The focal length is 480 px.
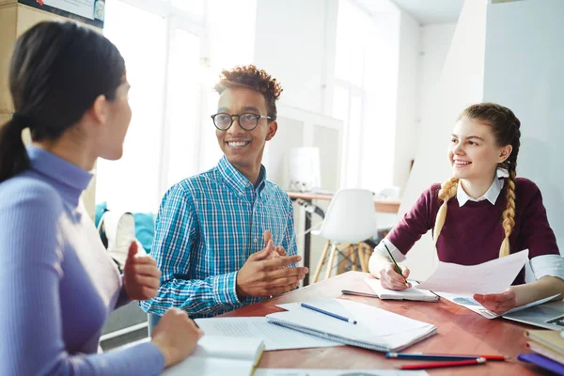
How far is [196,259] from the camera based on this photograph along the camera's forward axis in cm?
133

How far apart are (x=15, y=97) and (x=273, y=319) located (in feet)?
2.02

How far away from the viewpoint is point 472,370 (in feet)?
2.58

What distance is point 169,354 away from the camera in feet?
2.38

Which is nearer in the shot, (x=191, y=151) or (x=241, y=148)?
(x=241, y=148)

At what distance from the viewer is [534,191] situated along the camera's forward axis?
5.26ft

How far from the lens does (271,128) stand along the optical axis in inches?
63.1

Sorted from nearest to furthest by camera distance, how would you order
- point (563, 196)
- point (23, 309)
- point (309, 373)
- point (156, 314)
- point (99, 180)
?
1. point (23, 309)
2. point (309, 373)
3. point (156, 314)
4. point (563, 196)
5. point (99, 180)

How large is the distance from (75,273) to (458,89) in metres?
2.28

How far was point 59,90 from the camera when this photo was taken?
2.19 ft

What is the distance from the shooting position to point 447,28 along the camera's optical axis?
324 inches

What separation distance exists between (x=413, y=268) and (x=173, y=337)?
2093 millimetres

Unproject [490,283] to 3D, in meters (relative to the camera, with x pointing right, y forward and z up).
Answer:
(0.54, 1.23, -0.25)

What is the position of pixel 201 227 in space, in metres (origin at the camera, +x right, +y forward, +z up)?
(-0.22, 1.32, -0.11)

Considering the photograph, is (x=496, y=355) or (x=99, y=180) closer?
(x=496, y=355)

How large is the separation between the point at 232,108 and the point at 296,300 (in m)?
0.62

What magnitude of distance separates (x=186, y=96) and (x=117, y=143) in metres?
3.66

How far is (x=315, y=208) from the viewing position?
4199mm

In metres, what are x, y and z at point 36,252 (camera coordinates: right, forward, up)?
(-0.30, 0.59, -0.08)

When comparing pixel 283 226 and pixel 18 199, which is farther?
pixel 283 226

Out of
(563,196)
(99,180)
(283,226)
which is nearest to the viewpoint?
(283,226)

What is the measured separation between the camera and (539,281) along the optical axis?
4.18ft

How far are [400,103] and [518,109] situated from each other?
590 cm
